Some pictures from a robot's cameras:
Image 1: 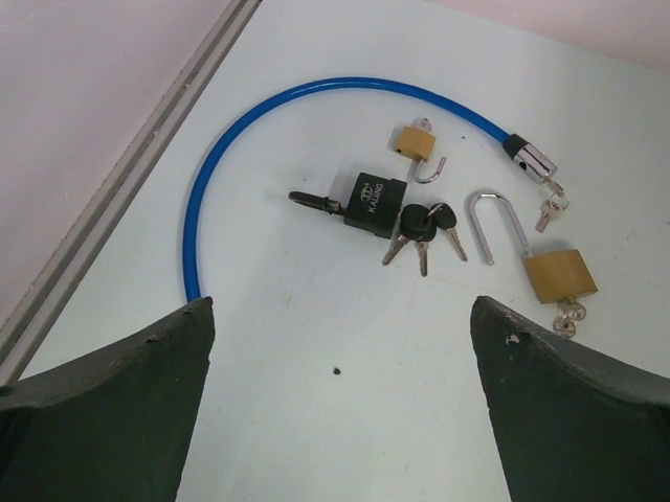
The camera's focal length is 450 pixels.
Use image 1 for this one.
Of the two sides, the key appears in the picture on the right.
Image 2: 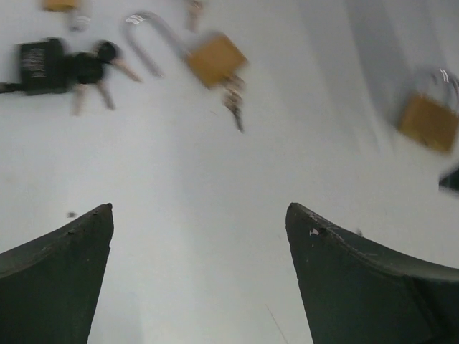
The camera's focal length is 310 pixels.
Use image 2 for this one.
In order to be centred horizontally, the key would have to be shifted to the right.
